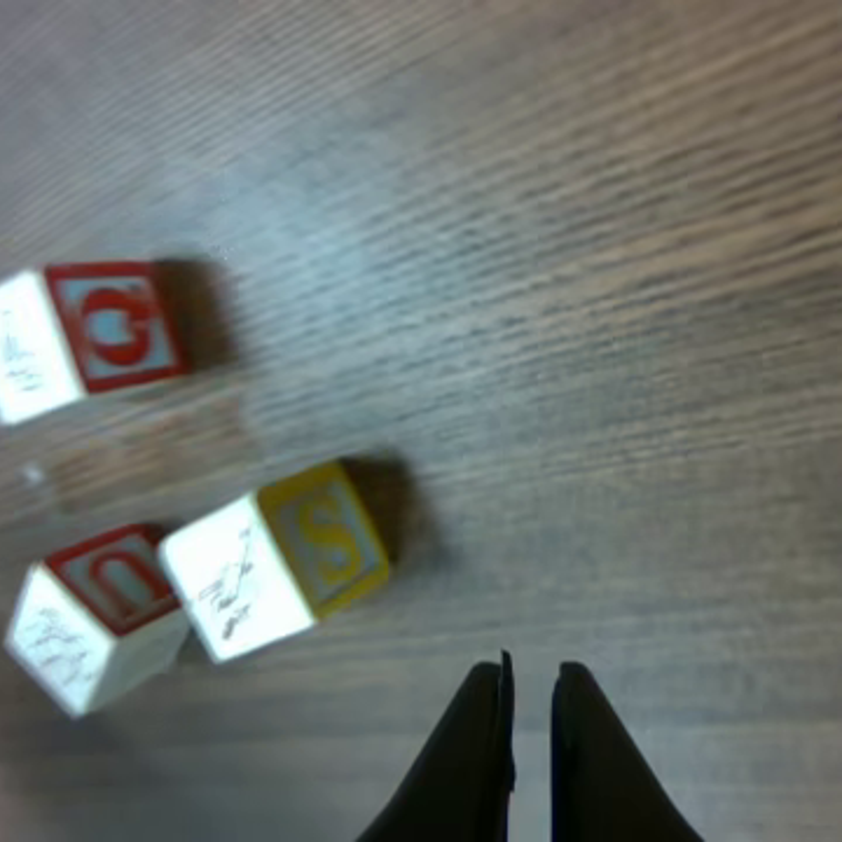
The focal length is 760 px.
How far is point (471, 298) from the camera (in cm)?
15.3
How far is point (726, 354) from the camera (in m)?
0.136
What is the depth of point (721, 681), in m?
0.151
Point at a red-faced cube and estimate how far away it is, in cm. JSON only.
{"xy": [99, 630], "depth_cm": 17.6}
